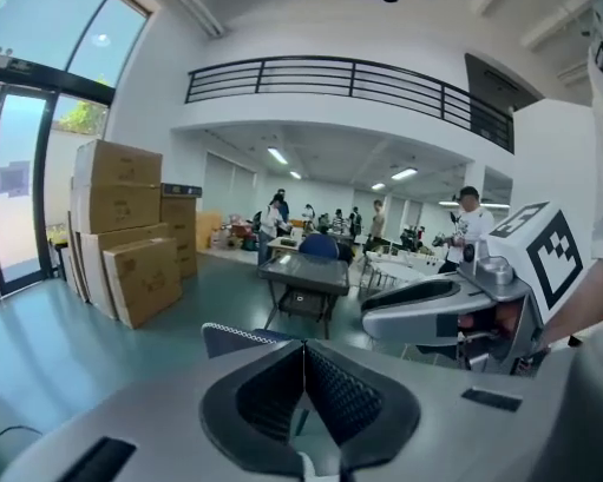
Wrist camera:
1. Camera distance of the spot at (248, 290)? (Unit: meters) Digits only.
2.30
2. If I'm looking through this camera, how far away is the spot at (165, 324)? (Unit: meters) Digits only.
1.31
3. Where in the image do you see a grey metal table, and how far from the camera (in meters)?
(306, 276), 1.19 m
